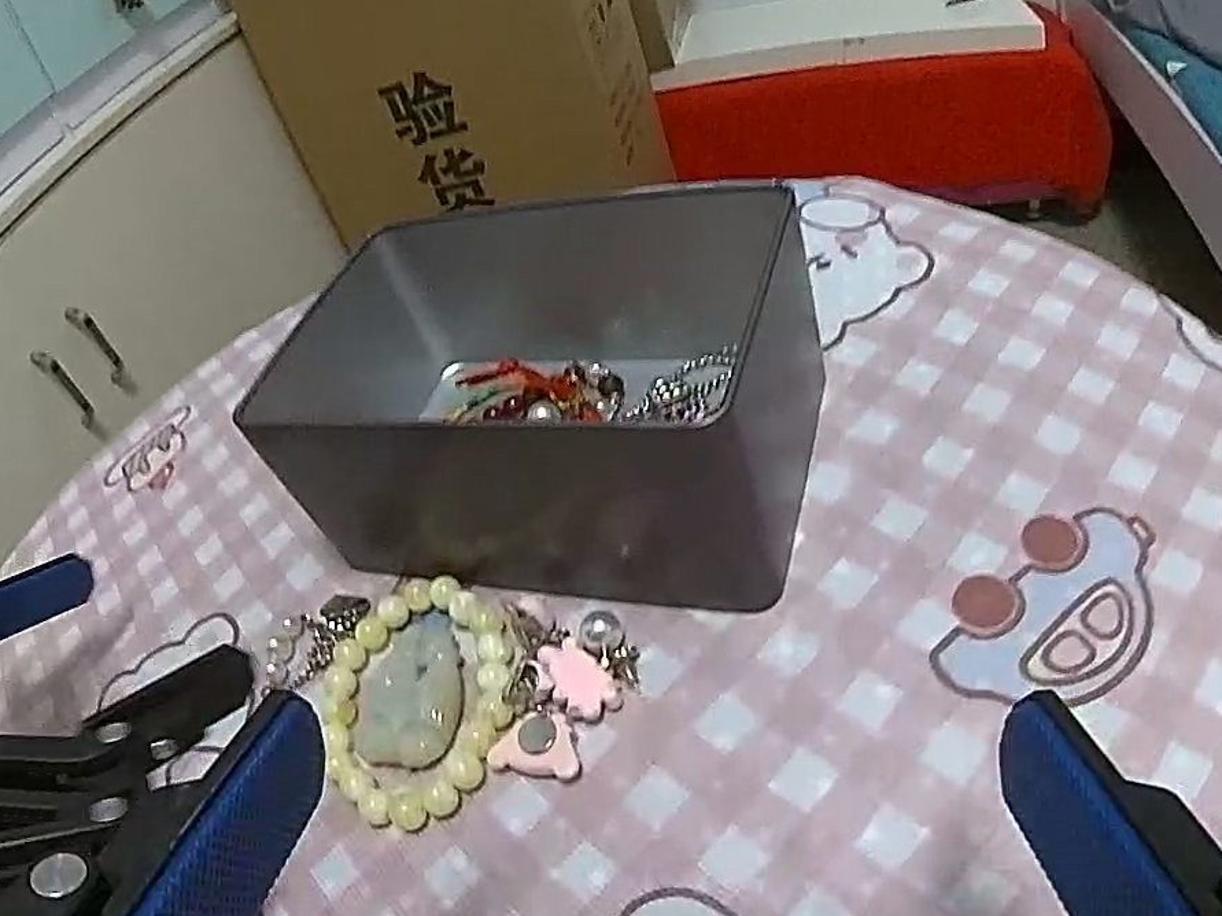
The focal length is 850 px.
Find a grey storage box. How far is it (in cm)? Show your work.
Location: (642, 284)
Endpoints: (514, 587), (547, 203)
Size in pixels = √((547 − 514)² + (587 − 203)²) = 385 px
Real size ≈ 11.4 cm
Depth = focal length × real size / size in pixels = 850 × 11.4 / 385 = 25.2 cm
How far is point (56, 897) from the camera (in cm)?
5.7
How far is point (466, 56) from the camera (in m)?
0.95
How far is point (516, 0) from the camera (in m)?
0.89
